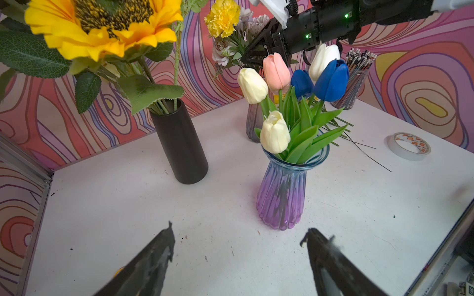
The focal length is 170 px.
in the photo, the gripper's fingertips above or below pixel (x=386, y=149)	below
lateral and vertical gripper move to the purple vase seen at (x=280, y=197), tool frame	7.7 cm to the right / 12.7 cm down
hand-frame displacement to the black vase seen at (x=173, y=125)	13.3 cm to the left / 3.3 cm down / 26.1 cm forward
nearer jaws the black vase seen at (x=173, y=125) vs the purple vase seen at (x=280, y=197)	purple vase
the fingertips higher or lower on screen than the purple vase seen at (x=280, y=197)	lower
